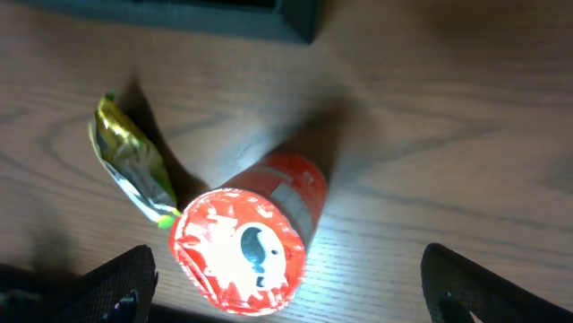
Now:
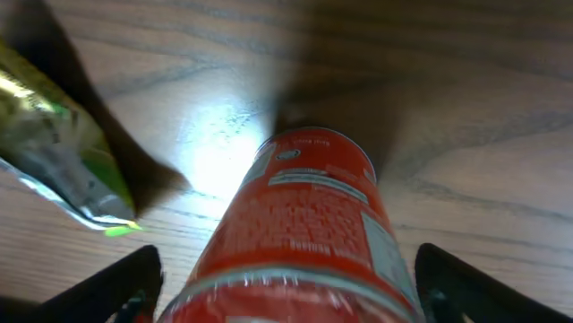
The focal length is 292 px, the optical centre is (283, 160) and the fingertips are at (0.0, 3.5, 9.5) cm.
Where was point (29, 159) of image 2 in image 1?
[125, 169]
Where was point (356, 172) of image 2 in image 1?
[297, 171]
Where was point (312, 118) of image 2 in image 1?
[286, 147]
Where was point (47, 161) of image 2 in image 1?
[133, 172]
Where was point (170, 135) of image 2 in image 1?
[201, 160]
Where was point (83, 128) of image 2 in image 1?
[152, 155]
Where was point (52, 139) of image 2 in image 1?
[136, 160]
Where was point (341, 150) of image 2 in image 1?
[293, 161]
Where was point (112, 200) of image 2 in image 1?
[164, 196]
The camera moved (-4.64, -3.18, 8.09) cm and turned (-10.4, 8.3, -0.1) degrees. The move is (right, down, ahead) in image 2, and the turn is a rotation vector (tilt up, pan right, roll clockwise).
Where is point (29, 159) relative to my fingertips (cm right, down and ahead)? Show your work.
In image 1: (125, 169)
Lens distortion: small
Corrected for the turn = (125, 169) rotated by (10.4, -8.3, 0.1) degrees = (63, 113)
Disparity in y = 113 - 159 = -46 px
Pixels from centre = 113 - 160 = -47 px
Depth = (focal length * move down - pixels from centre * move ahead) / disparity = (292 * (-3.18) - (-47) * 8.09) / (-46) = (-928.56 - (-380.23)) / (-46) = -548.33 / (-46) = 11.9 cm
Right of the camera ≈ -10.5 cm
Down from the camera ≈ 0.0 cm
Offset = (right, down, depth) - fingertips = (-10.5, 0.0, 11.9) - (0.0, 3.5, 9.5) = (-10.5, -3.5, 2.4) cm
Between the fingers? no
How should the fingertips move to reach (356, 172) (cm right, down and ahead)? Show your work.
In image 1: (297, 171)
Lens distortion: small
Corrected for the turn = (297, 171) rotated by (10.4, -8.3, 0.1) degrees = (254, 118)
Disparity in x = 254 - 356 = -102 px
Pixels from centre = 254 - 283 = -29 px
Depth = (focal length * move right - pixels from centre * move ahead) / disparity = (292 * (-4.64) - (-29) * 8.09) / (-102) = (-1354.88 - (-234.61)) / (-102) = -1120.27 / (-102) = 11.0 cm
Right of the camera = (x - centre x) * depth / focal length = (356 - 283) * 11.0 / 292 = 2.8 cm
Down from the camera = (y - centre y) * depth / focal length = (172 - 160) * 11.0 / 292 = 0.5 cm
Offset = (right, down, depth) - fingertips = (2.8, 0.5, 11.0) - (0.0, 3.5, 9.5) = (2.8, -3.0, 1.5) cm
Between the fingers? no
